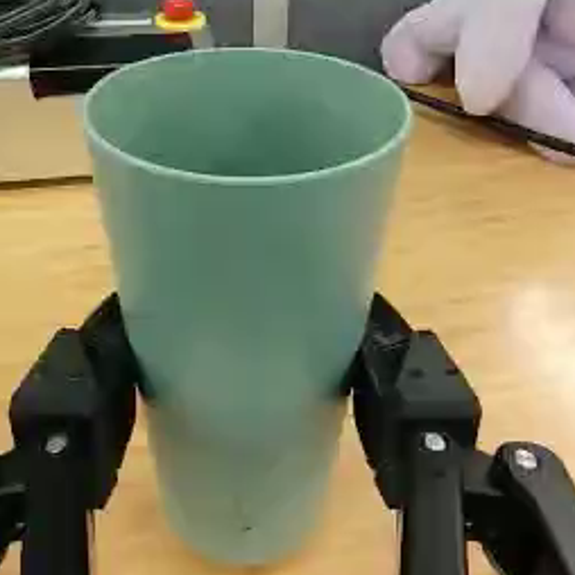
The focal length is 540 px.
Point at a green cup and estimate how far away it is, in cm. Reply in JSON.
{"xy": [241, 272], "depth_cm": 11.3}
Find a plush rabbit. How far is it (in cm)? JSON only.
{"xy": [562, 12], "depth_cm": 43.8}
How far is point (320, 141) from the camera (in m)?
0.157
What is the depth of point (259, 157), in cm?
16.7
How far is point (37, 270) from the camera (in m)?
0.367
